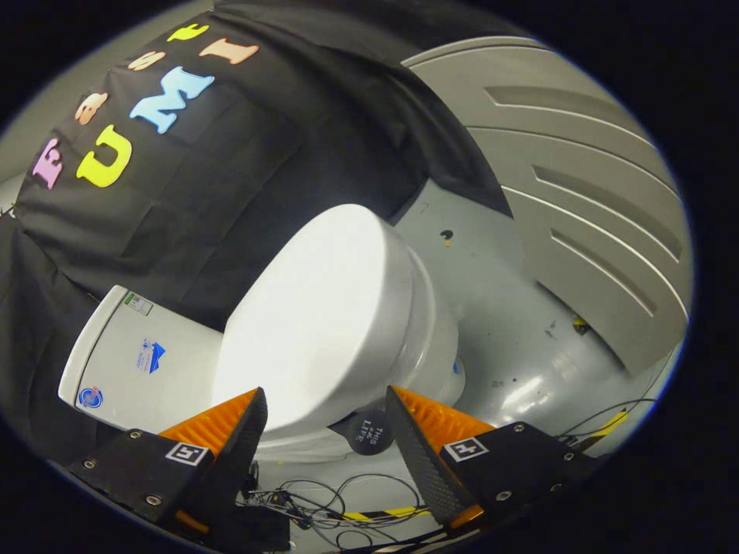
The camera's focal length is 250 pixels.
Tell me which of the black cloth wall at (175, 192) and the grey floor at (506, 308) sits nearer to the lens.
the grey floor
Quick one: depth of the tank at (137, 362)?
approx. 28.6 centimetres
Depth of the spot at (142, 237) from the viewer?
approx. 75.9 centimetres
